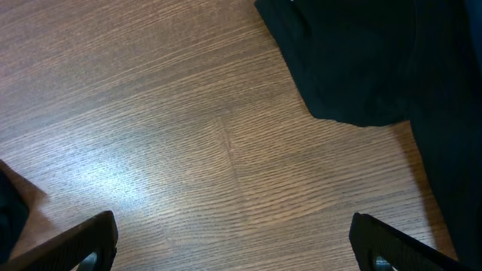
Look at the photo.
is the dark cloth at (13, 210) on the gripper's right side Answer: No.
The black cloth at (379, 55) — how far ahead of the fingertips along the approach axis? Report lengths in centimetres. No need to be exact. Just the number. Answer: 12
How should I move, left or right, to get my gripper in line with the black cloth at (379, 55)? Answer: right
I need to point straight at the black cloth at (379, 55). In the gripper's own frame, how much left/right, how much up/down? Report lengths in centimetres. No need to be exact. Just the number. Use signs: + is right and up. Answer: (10, 5)
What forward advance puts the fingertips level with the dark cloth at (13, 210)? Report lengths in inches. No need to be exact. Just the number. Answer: 4
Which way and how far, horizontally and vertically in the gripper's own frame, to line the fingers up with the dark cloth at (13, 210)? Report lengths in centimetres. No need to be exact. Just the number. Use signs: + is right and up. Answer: (-22, -10)
